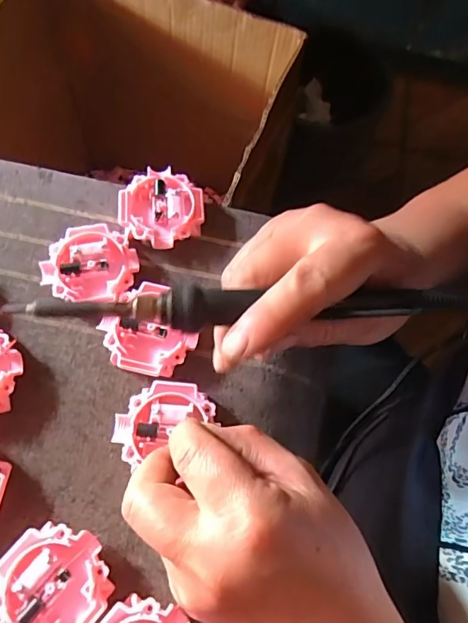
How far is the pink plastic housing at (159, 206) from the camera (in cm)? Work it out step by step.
Edge pixels: (117, 208), (204, 208)
True size ≈ 5.5 cm
Apparent size = 204 - 117 = 87 px
Focal length ≈ 470 px
Depth = focal length × true size / apparent size = 470 × 5.5 / 87 = 29.7 cm
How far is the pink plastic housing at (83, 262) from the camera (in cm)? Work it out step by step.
Edge pixels: (39, 262), (139, 262)
True size ≈ 6.0 cm
Apparent size = 139 - 39 = 100 px
Depth = focal length × true size / apparent size = 470 × 6.0 / 100 = 28.2 cm
